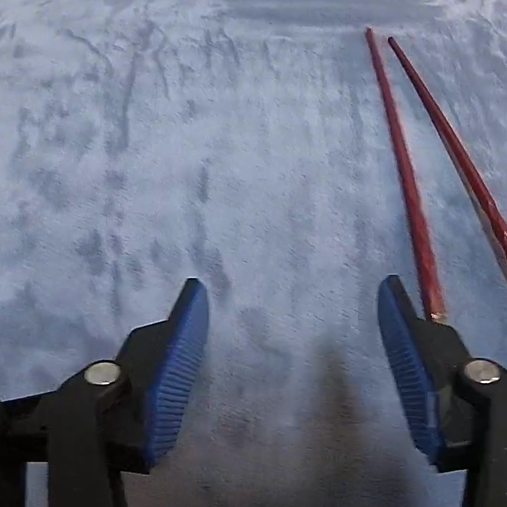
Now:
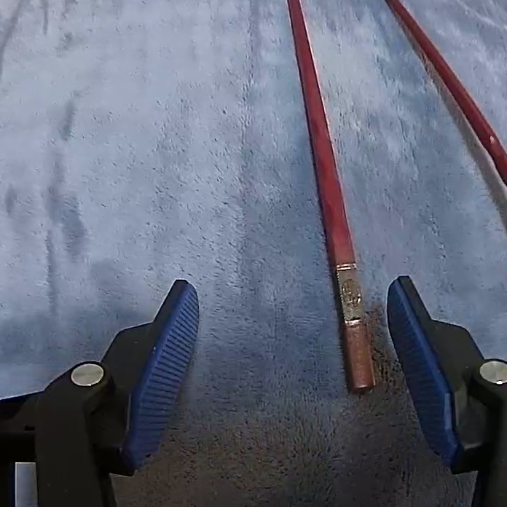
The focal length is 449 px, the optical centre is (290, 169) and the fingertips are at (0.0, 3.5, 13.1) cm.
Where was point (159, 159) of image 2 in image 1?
[289, 225]
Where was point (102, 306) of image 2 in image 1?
[250, 344]
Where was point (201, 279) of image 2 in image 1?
[330, 323]
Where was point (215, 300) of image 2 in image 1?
[341, 339]
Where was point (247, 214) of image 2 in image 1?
[362, 273]
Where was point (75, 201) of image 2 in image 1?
[219, 256]
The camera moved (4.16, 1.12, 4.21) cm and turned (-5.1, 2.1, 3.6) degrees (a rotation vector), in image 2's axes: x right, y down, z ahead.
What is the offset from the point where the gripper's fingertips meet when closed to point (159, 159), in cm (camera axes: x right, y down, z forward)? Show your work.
In image 1: (289, 225)
Lens distortion: small
With the camera's turn undone = (289, 225) rotated by (5.1, -2.1, -3.6) degrees = (275, 185)
Disparity in x = 275 - 159 = 116 px
Pixels from centre = 275 - 290 = -15 px
Depth = (focal length * move right - pixels from centre * move ahead) / disparity = (449 * 4.16 - (-15) * 4.21) / 116 = (1867.84 - (-63.15)) / 116 = 1930.99 / 116 = 16.6 cm
Right of the camera ~ -5.0 cm
Down from the camera ~ -0.3 cm
From the fingertips = (right, down, depth) - fingertips = (-5.0, -0.3, 16.6) - (0.0, 3.5, 13.1) = (-5.0, -3.8, 3.5) cm
Between the fingers? no
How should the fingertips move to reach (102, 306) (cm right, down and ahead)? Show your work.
In image 1: (250, 344)
Lens distortion: too large to triangulate
Depth ~ 12.8 cm
Right of the camera ~ -5.9 cm
Down from the camera ~ 4.3 cm
From the fingertips = (right, down, depth) - fingertips = (-5.9, 4.3, 12.8) - (0.0, 3.5, 13.1) = (-5.9, 0.8, -0.3) cm
Between the fingers? no
